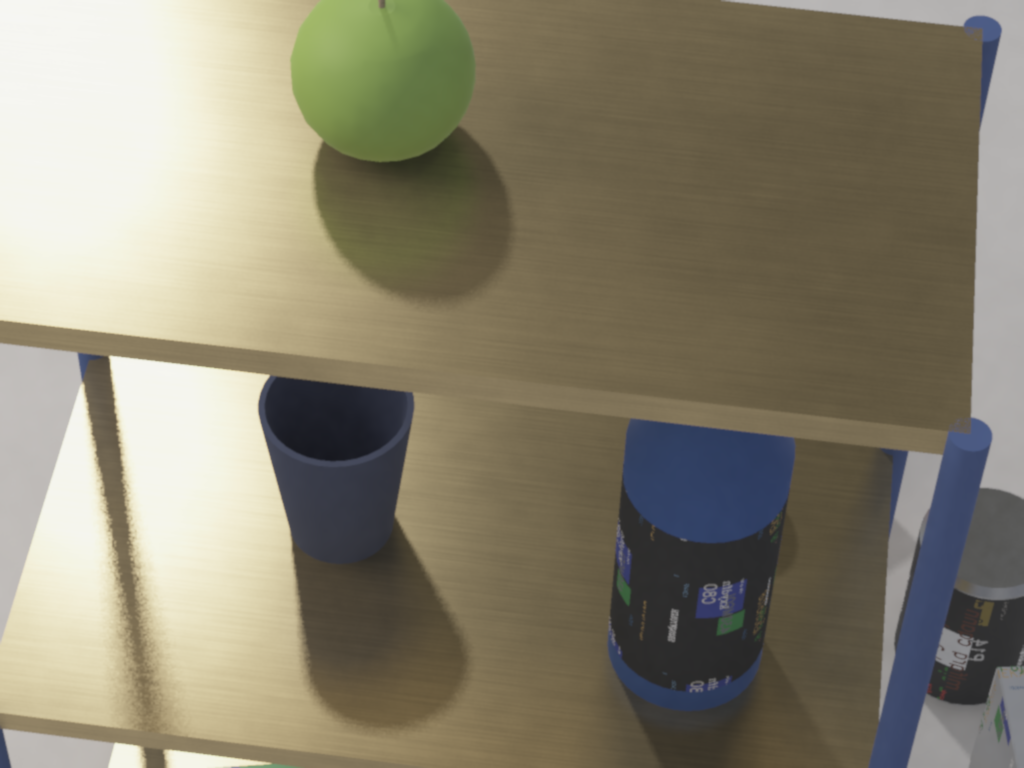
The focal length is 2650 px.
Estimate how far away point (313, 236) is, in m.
0.958
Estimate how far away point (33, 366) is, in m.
1.609
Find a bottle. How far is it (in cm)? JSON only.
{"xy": [695, 559], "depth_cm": 105.5}
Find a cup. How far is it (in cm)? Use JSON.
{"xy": [336, 492], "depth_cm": 113.2}
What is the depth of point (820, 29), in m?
1.034
